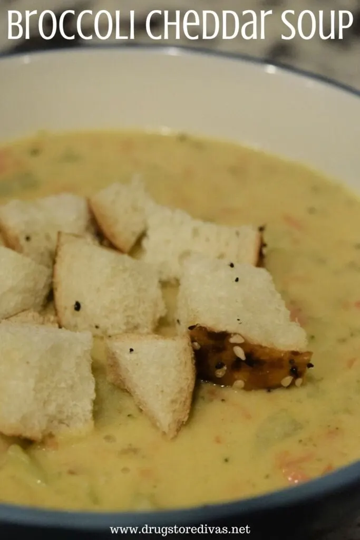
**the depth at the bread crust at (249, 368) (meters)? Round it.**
approximately 0.20 m

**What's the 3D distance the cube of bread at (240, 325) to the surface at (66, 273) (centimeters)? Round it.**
approximately 4 cm

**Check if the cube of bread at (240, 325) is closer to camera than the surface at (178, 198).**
yes

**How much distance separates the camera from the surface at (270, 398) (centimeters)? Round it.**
approximately 20 cm

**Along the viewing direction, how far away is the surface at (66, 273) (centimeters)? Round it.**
approximately 21 cm

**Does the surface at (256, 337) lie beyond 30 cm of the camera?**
no

